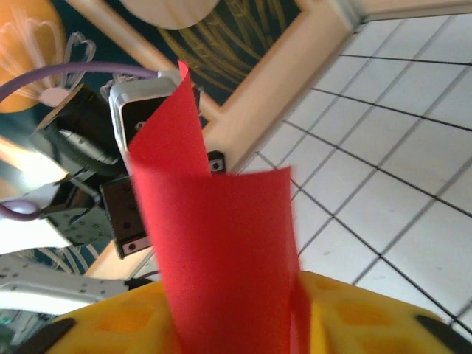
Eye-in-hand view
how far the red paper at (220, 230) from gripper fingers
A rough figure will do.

42mm

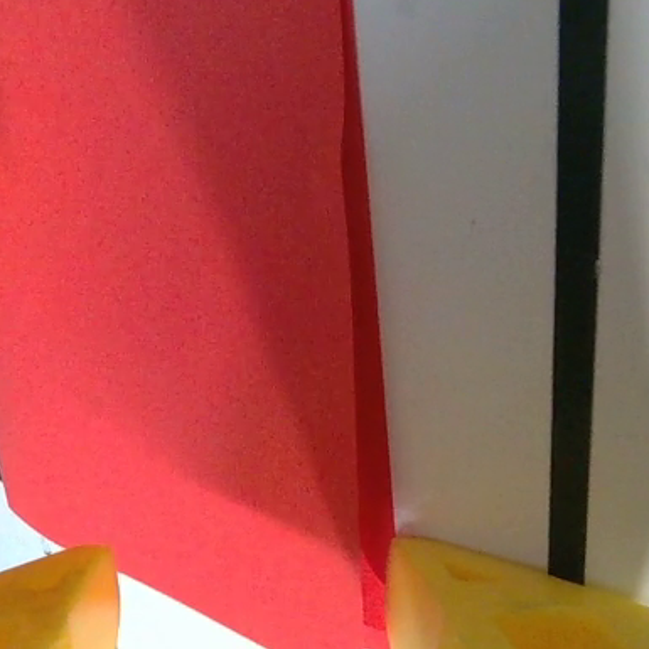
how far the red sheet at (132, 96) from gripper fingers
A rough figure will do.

69mm

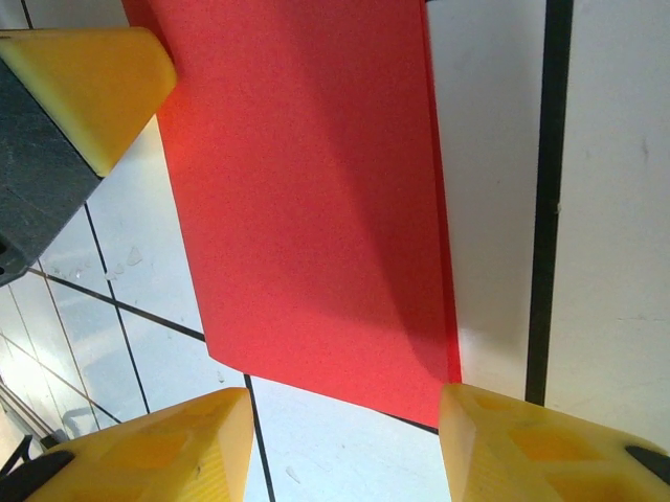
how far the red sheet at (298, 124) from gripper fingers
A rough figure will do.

68mm

